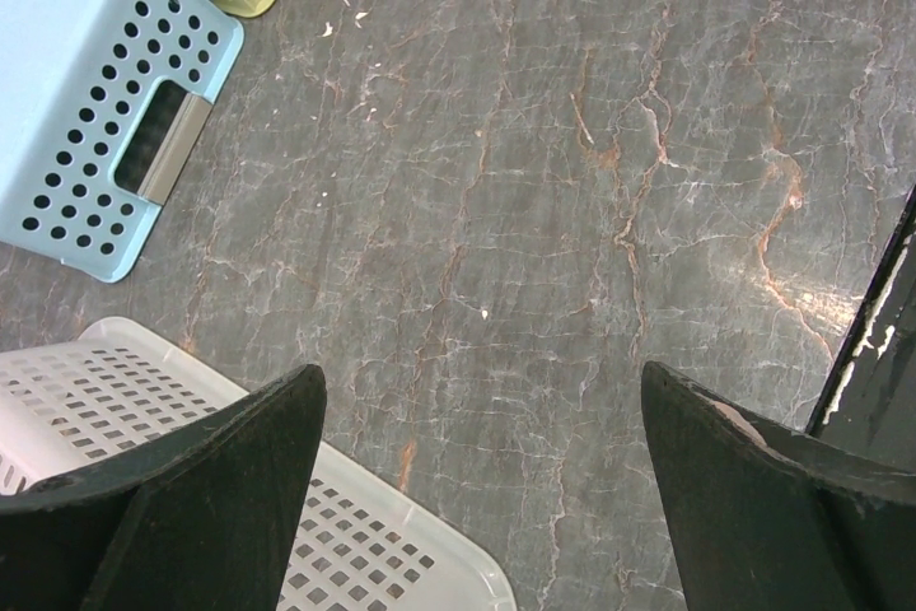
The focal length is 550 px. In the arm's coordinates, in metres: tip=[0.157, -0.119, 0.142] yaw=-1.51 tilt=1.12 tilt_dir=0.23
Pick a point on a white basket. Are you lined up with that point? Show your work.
White basket: pixel (52, 406)
Where the gripper would land if lowered straight down: (570, 398)
Offset right in the picture ≈ -0.241 m
Offset up in the picture ≈ -0.003 m
Picture right, in the arm's axes = (cos(yaw), sin(yaw)) = (cos(-1.51), sin(-1.51)) = (0.061, -0.998)
Picture up, in the arm's axes = (-sin(yaw), cos(yaw)) = (0.998, 0.061)
Move = offset right × picture right + offset up × picture up = -0.241 × (0.061, -0.998) + (-0.003) × (0.998, 0.061) = (-0.018, 0.240) m
Goal = tip + move = (0.157, -0.119) + (-0.018, 0.240) = (0.139, 0.121) m
Length of the move = √((-0.018)² + 0.240²) = 0.241 m
Lined up (within 0.02 m)? 0.241 ≥ 0.02, so no
